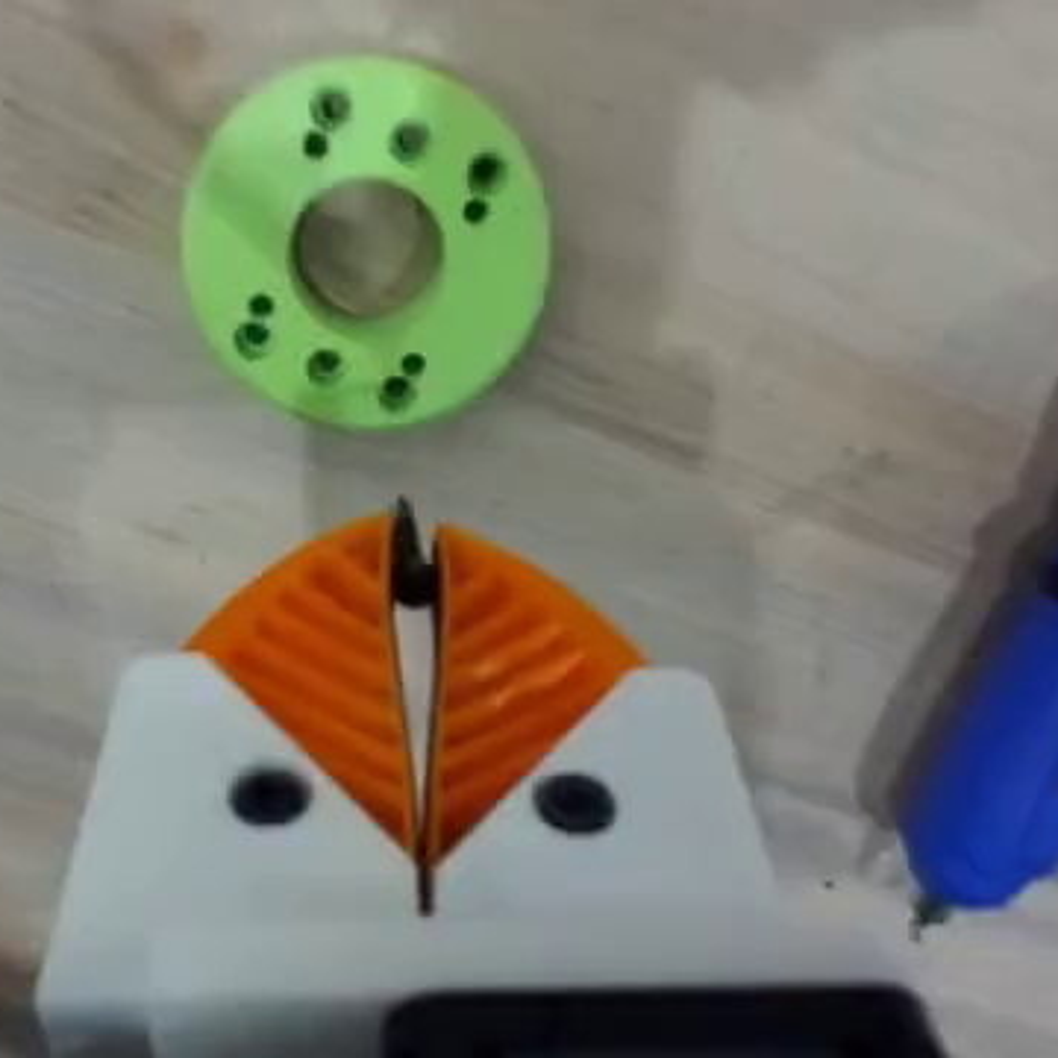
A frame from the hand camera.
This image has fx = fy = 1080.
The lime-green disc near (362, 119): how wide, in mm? 86
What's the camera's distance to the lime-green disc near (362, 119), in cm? 24.1
